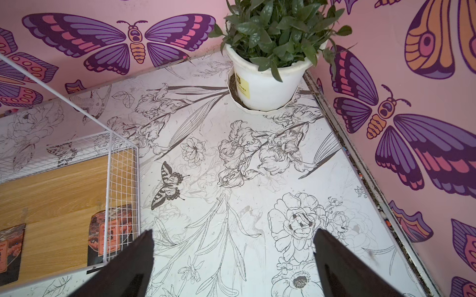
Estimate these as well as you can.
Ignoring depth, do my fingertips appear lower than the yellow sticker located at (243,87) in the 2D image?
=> yep
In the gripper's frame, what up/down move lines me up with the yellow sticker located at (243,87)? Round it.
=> up: 0.04 meters
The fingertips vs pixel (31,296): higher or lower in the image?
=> higher
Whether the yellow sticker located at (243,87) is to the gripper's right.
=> yep
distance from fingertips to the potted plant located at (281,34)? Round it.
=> 0.24 meters
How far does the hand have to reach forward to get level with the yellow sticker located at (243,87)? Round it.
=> 0.28 meters
